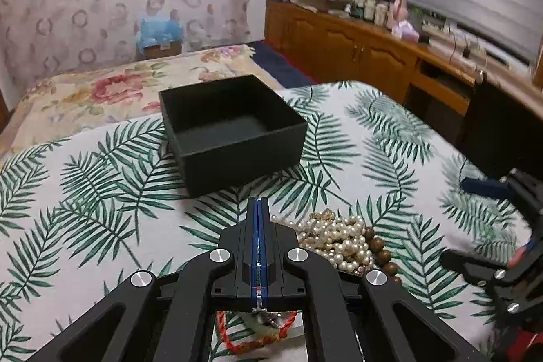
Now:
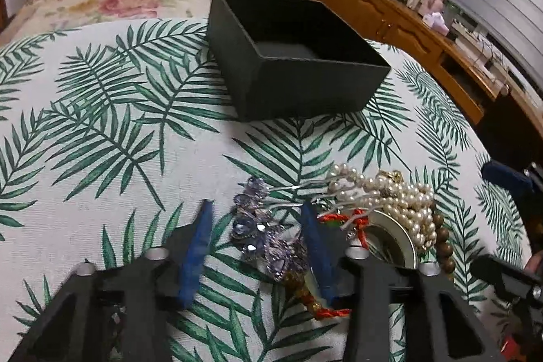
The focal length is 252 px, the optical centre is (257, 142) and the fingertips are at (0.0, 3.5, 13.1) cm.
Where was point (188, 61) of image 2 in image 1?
[152, 156]
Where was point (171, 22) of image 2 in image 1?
[138, 123]
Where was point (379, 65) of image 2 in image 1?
[297, 125]
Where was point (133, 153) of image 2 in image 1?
[119, 232]
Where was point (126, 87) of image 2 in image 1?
[109, 185]
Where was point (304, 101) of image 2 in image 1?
[238, 172]
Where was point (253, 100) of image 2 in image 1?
[192, 184]
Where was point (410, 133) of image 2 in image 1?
[354, 168]
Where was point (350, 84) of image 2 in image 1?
[271, 150]
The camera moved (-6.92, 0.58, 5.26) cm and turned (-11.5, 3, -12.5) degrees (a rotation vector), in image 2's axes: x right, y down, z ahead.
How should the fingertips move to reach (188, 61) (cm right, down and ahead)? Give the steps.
In image 1: (152, 156)
Lens distortion: too large to triangulate
Depth ≈ 21.1 cm
Right of the camera ≈ -6.2 cm
Down from the camera ≈ -7.3 cm
From the fingertips = (right, down, depth) − fingertips = (-6.2, -7.3, 21.1) − (0.0, 3.5, 13.1) = (-6.2, -10.8, 8.0) cm
If I closed now, would that point be between the fingertips? no
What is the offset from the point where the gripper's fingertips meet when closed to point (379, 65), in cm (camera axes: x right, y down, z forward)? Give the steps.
In image 1: (297, 125)
Lens distortion: too large to triangulate
Depth ≈ 19.8 cm
Right of the camera ≈ 10.8 cm
Down from the camera ≈ -6.8 cm
From the fingertips = (right, down, depth) − fingertips = (10.8, -6.8, 19.8) − (0.0, 3.5, 13.1) = (10.8, -10.3, 6.7) cm
If I closed now, would that point be between the fingertips? no
